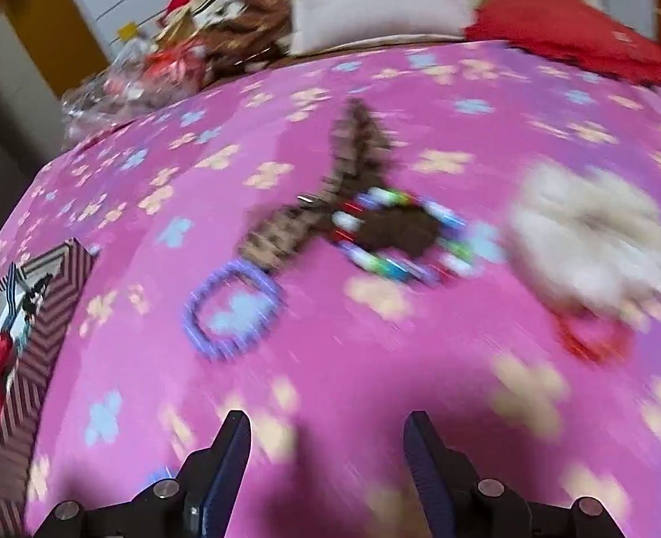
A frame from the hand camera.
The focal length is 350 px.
The z-distance from the camera to the spot at pixel (542, 416) is 13.0 cm.
Between the spot at pixel (214, 36) and the spot at pixel (541, 340), the object deeper in the scene is the spot at pixel (214, 36).
Between the spot at pixel (135, 94) and the spot at pixel (251, 307), the object deeper in the scene is the spot at pixel (135, 94).
Of the two, the spot at pixel (339, 451) and the spot at pixel (342, 222), the one nearest the camera is the spot at pixel (339, 451).
Going straight from the spot at pixel (542, 416) to the spot at pixel (342, 222) covers 15.0 cm.
